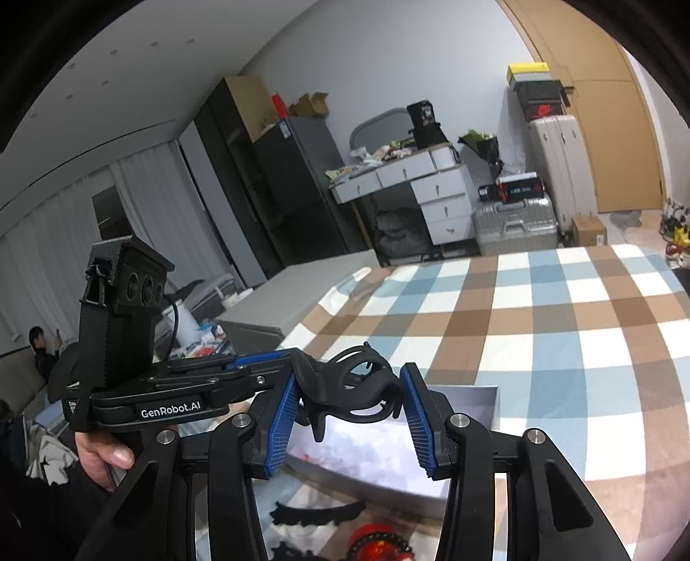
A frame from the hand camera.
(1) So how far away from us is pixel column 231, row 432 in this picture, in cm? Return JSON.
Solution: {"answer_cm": 6.8}
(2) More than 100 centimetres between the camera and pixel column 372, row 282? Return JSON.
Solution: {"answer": false}
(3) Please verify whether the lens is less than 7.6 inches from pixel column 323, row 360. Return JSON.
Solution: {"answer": false}
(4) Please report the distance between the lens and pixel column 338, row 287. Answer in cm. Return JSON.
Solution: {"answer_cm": 60.5}
